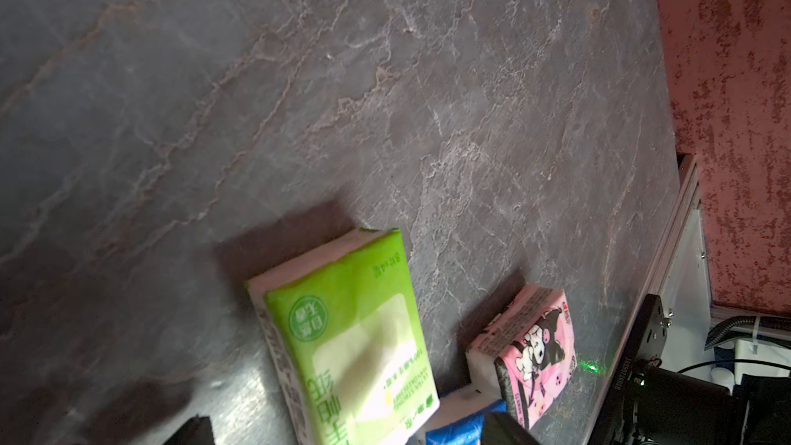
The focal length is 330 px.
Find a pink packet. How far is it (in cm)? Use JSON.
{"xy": [521, 358], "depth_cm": 17.0}
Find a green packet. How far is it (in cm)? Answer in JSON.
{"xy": [337, 309], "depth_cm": 10.2}
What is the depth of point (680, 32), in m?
0.369
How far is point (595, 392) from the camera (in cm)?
29.9
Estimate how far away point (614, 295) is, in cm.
30.9
